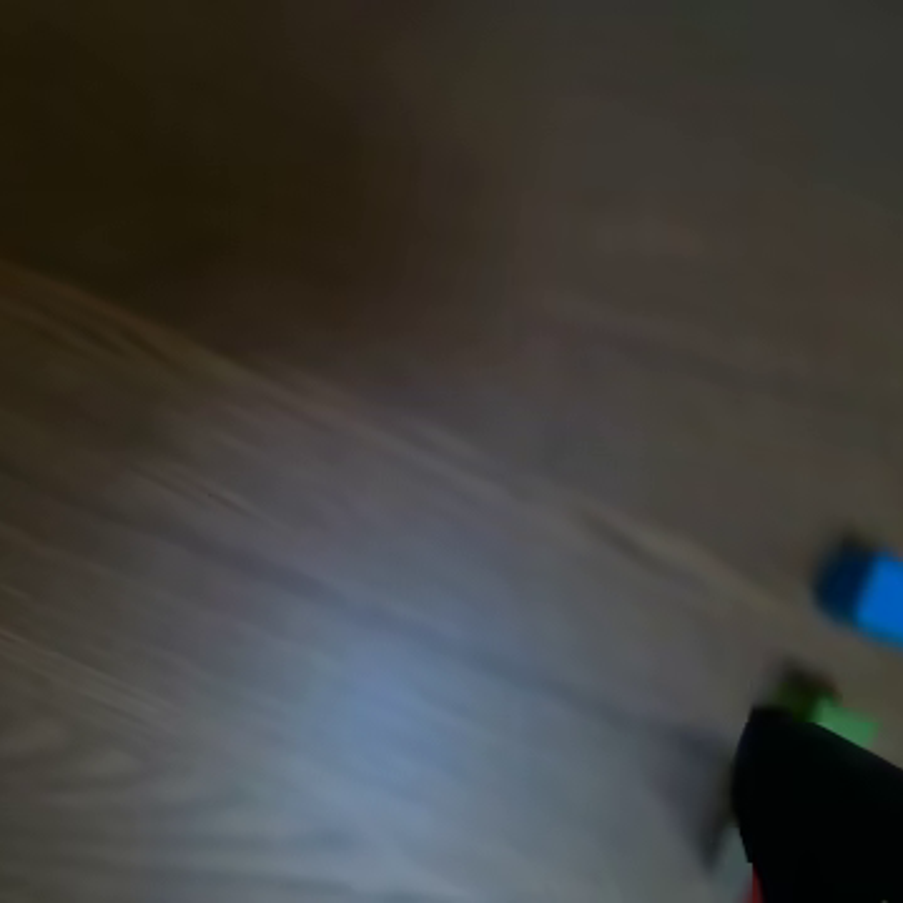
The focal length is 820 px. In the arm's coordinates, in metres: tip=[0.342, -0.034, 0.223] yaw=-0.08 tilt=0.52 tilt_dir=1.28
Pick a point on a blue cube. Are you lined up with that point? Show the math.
Blue cube: pixel (879, 590)
Where the gripper would land: (303, 562)
Error right in the picture: about 0.226 m
Error up in the picture: about -0.006 m
Picture right, in the arm's axes = (cos(yaw), sin(yaw)) = (cos(-0.08), sin(-0.08)) = (0.997, -0.080)
Picture up, in the arm's axes = (-sin(yaw), cos(yaw)) = (0.080, 0.997)
Move = error right * picture right + error up * picture up = 0.226 * (0.997, -0.080) + (-0.006) * (0.080, 0.997) = (0.225, -0.024) m
Target = tip + move = (0.342, -0.034) + (0.225, -0.024) = (0.567, -0.058) m
Distance to move = sqrt(0.225^2 + (-0.024)^2) = 0.226 m
Lined up (within 0.02 m)? 0.226 >= 0.02, so no
